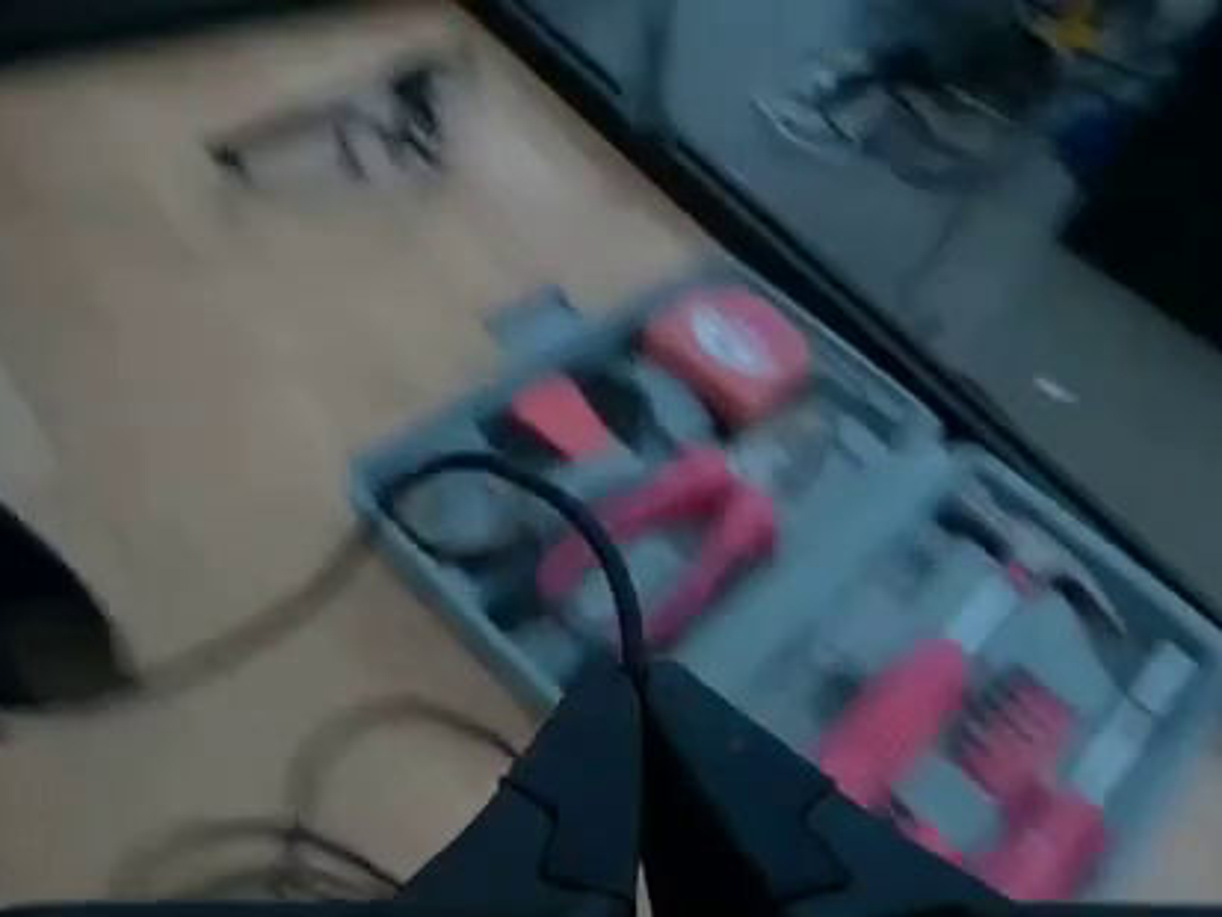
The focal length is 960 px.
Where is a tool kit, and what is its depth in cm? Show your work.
Pixel: (886, 596)
Edge pixels: (498, 379), (1122, 853)
Size in pixels = sqrt((1122 - 498)^2 + (853 - 379)^2) = 784 px
True size: about 25.0 cm
Depth = focal length * true size / size in pixels = 960 * 25.0 / 784 = 30.6 cm
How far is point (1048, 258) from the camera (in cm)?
196.3
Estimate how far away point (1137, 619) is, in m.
0.337
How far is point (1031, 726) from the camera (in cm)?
30.7
